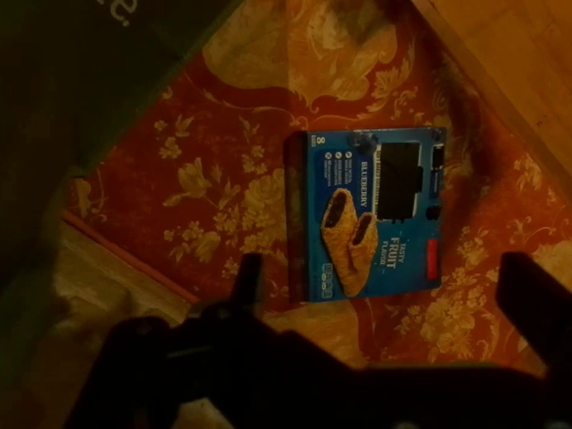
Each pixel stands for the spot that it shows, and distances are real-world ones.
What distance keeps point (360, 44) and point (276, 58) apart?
0.322 ft

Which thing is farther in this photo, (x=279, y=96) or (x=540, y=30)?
(x=540, y=30)

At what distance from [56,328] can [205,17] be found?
38.8cm

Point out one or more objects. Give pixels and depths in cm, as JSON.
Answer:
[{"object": "orange-red patterned mat", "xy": [232, 208], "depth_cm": 52.3}, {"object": "blue box", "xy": [372, 208], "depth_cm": 52.0}]

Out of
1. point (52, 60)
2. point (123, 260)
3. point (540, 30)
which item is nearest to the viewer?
point (52, 60)

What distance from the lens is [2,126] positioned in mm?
423

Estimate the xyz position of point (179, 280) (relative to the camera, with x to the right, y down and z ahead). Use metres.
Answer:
(-0.129, 0.081, 0.535)

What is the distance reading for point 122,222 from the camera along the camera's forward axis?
19.91 inches

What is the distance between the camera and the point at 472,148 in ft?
1.770

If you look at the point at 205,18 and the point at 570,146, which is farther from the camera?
the point at 570,146

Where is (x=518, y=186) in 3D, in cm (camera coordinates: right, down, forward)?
(30.3, -3.7, 56.1)

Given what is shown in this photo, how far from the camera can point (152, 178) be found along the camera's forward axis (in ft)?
1.637

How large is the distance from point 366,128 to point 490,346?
0.370 m

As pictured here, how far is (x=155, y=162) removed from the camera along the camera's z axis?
0.495 meters

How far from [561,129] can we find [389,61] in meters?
0.788

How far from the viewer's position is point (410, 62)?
1.659ft

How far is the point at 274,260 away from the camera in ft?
1.797

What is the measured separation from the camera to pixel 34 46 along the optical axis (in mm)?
408
